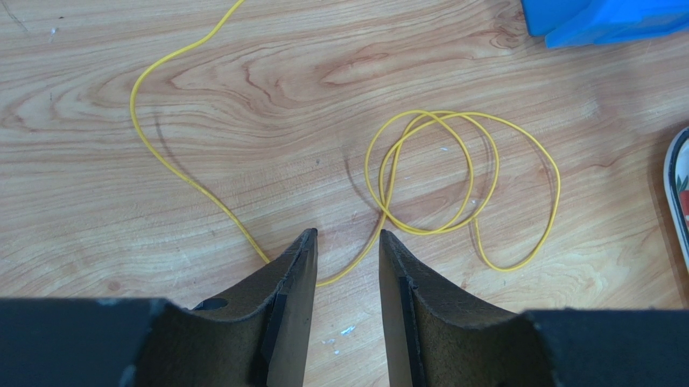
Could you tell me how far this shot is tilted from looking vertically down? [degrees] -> 15°
